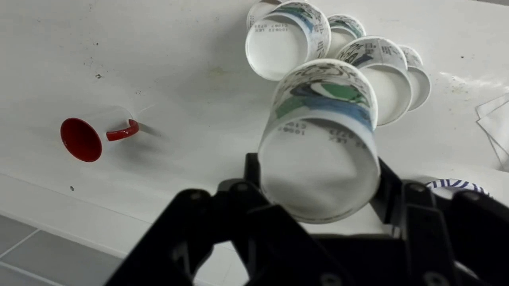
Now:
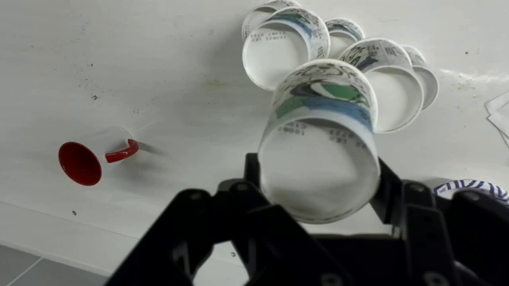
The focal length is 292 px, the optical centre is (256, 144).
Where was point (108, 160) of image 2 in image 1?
[108, 138]
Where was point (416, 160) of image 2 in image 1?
[407, 158]
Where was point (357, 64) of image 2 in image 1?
[353, 60]
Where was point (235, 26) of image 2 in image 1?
[241, 15]
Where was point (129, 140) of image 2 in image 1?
[130, 121]
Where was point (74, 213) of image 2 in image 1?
[71, 188]
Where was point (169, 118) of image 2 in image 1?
[171, 102]
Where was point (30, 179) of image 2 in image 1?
[30, 153]
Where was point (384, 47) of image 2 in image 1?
[381, 45]
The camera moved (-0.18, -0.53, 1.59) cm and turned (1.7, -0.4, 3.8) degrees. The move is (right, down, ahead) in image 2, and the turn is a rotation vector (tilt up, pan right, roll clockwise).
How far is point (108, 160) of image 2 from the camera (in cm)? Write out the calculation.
Same point in image 1: (108, 138)
Lens distortion: small
Corrected for the turn = (108, 138) rotated by (-1.7, 0.4, -3.8) degrees = (111, 156)
Disparity in y = 156 - 160 = -4 px, too small to triangulate
Estimated depth: about 51.5 cm
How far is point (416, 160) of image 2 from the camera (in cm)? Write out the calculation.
Same point in image 1: (407, 158)
Lens distortion: small
Corrected for the turn = (407, 158) rotated by (-1.7, 0.4, -3.8) degrees = (411, 157)
Disparity in x = 411 - 416 = -5 px, too small to triangulate
Estimated depth: about 48.3 cm
